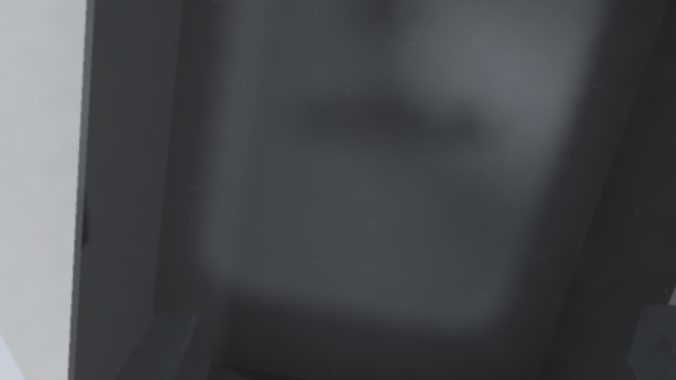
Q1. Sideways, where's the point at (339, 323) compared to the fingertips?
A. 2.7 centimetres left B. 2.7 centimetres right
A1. A. 2.7 centimetres left

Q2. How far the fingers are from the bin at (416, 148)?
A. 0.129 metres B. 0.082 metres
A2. A. 0.129 metres

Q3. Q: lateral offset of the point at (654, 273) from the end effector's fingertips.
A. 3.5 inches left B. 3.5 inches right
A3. B. 3.5 inches right

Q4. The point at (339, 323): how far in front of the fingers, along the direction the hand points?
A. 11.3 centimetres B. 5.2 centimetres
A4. A. 11.3 centimetres

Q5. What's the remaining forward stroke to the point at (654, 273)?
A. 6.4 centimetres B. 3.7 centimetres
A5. A. 6.4 centimetres

